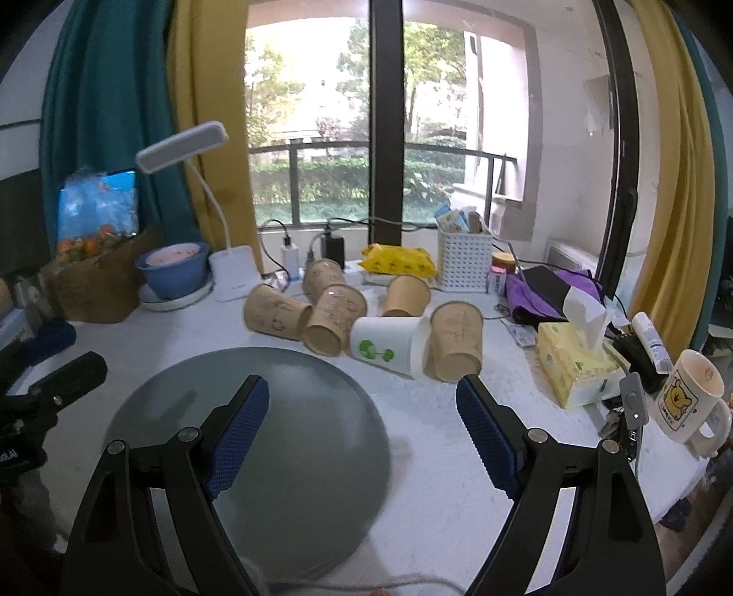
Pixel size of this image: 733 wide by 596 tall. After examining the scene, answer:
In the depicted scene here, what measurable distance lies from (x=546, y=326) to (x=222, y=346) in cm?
45.7

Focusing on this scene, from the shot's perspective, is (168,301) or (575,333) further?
(168,301)

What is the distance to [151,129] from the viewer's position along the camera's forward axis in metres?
0.37

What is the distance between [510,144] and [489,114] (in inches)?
16.20

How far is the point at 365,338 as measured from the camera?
0.33 meters

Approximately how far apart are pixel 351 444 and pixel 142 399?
26.4cm

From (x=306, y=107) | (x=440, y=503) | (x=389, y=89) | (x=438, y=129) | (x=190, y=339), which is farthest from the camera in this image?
(x=438, y=129)

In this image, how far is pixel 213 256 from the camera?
1.699ft

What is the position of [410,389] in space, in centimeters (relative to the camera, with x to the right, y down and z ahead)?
(5.4, 10.1, 30.6)

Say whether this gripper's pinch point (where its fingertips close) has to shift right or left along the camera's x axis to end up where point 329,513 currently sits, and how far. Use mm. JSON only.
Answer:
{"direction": "left", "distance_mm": 28}

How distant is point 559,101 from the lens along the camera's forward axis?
4.558 feet

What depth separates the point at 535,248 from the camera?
200.9cm

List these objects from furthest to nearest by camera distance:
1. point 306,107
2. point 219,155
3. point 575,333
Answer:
point 306,107 > point 219,155 > point 575,333

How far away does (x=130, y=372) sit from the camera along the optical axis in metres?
0.29

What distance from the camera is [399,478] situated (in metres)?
0.21

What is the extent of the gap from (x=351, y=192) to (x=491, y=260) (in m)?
1.65

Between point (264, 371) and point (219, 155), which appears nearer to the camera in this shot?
point (264, 371)

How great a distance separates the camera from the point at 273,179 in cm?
192.1

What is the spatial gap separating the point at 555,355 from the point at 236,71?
676 mm

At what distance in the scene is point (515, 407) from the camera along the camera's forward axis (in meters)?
0.27

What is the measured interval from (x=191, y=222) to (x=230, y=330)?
0.29 metres

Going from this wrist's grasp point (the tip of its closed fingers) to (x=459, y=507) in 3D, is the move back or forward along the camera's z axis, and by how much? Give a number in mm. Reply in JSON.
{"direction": "forward", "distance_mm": 45}

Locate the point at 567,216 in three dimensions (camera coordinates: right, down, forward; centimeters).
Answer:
(172.7, -70.4, 184.5)

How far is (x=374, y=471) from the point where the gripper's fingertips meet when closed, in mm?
140

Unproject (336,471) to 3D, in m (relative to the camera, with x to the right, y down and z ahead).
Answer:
(-0.023, 0.149, 0.213)

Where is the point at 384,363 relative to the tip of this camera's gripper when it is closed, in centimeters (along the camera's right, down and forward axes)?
(2.4, 3.7, 18.9)

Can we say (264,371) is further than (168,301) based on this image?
No
